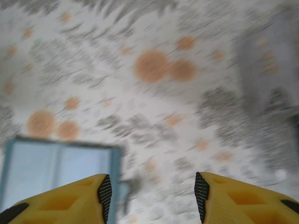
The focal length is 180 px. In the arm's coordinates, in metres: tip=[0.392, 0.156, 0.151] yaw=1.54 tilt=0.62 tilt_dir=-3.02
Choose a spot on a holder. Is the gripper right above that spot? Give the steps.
Holder: at (56, 173)
Where the gripper would land: (163, 159)
Offset right in the picture ~ -0.137 m
Offset up in the picture ~ -0.016 m
Picture right, in the arm's axes = (cos(yaw), sin(yaw)) = (cos(1.54), sin(1.54)) = (0.031, 1.000)
Picture up, in the arm's axes = (-sin(yaw), cos(yaw)) = (-1.000, 0.031)
Move = offset right * picture right + offset up * picture up = -0.137 * (0.031, 1.000) + (-0.016) * (-1.000, 0.031) = (0.012, -0.137) m
Target = tip + move = (0.392, 0.156) + (0.012, -0.137) = (0.404, 0.019) m
Length of the move = sqrt(0.012**2 + (-0.137)**2) = 0.138 m
Lined up (within 0.02 m)? 0.138 >= 0.02, so no
